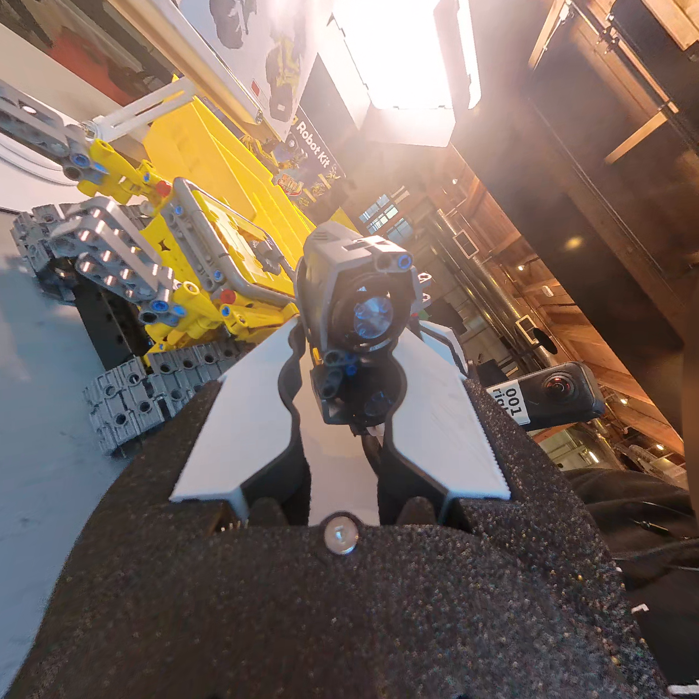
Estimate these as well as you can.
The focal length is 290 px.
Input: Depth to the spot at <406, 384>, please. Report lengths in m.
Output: 0.093 metres
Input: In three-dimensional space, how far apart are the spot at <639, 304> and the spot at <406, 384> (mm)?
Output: 4543 millimetres
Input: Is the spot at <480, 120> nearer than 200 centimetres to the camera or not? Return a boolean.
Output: false
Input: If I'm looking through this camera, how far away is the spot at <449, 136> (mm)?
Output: 561 millimetres
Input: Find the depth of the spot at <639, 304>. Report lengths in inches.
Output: 128.6 inches
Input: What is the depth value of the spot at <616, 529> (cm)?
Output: 27.4 centimetres
